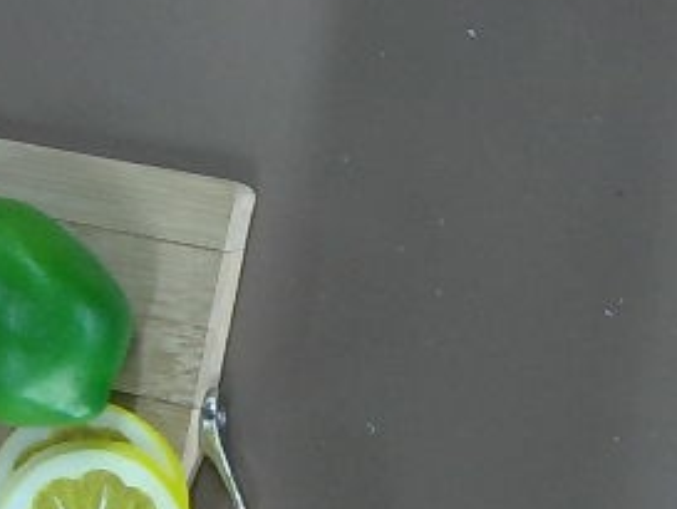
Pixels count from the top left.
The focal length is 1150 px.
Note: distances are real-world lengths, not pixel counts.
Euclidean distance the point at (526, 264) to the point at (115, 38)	14.6 cm.
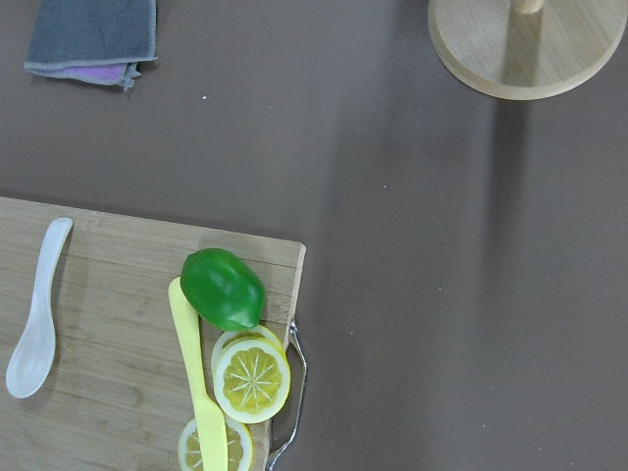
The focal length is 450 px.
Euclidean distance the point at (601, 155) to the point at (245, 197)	28.1 cm.
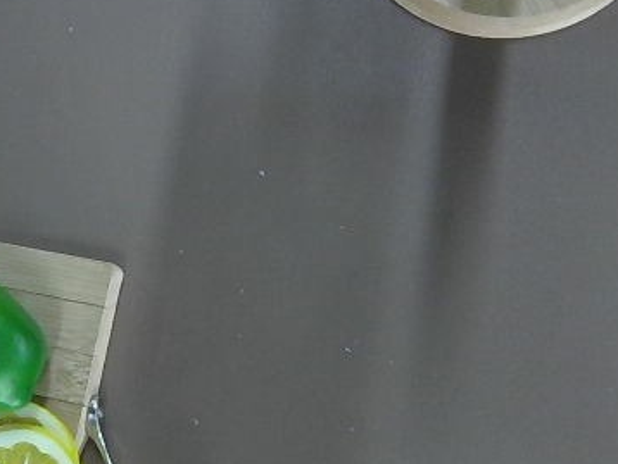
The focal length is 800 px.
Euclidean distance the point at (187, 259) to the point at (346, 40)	13.1 cm.
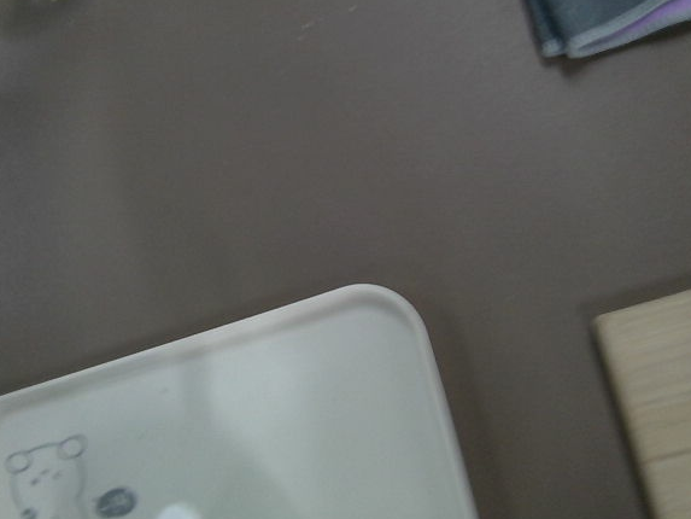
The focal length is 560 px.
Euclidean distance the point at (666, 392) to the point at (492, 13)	20.6 cm.
